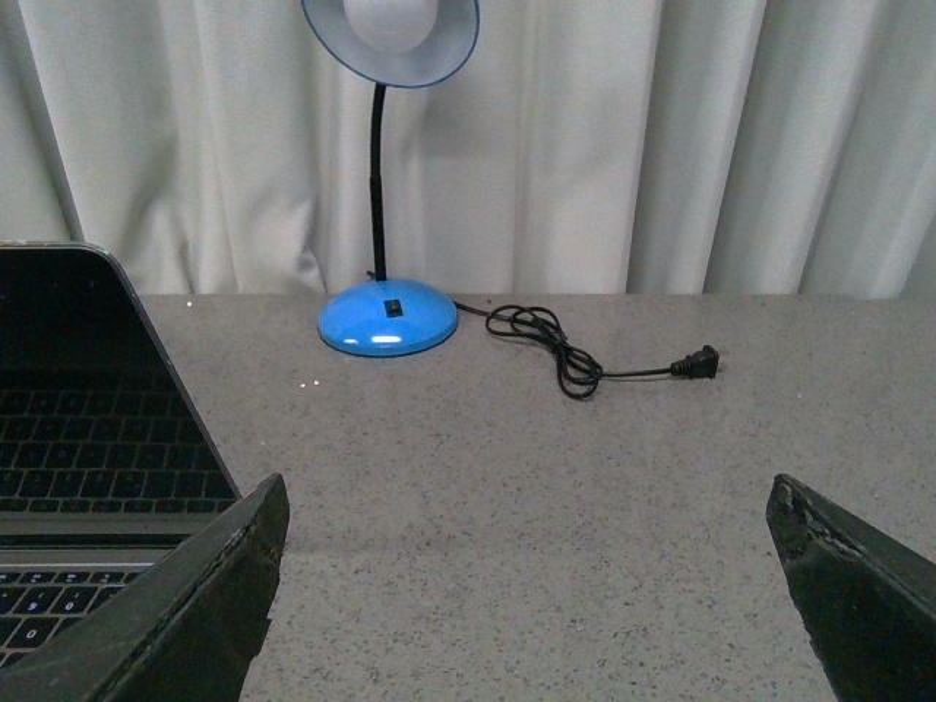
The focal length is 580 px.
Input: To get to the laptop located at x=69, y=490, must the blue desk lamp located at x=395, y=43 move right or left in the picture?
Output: Left.
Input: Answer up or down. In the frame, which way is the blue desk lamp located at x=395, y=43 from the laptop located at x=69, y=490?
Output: Up.
